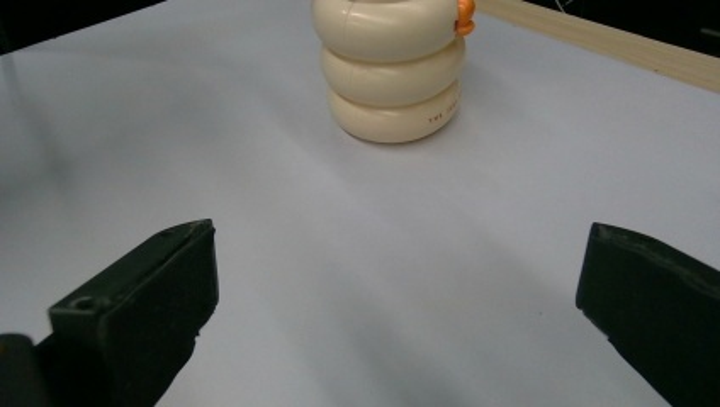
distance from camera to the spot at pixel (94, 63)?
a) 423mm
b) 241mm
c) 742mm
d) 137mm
a) 423mm
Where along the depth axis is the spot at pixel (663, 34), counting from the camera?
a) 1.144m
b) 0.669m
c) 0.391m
a) 1.144m
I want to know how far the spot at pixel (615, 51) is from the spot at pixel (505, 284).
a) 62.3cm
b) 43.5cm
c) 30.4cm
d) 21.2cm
c) 30.4cm
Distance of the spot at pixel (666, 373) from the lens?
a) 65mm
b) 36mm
a) 65mm
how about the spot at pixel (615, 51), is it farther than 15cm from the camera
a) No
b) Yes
b) Yes
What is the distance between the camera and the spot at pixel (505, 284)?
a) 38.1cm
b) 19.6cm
b) 19.6cm
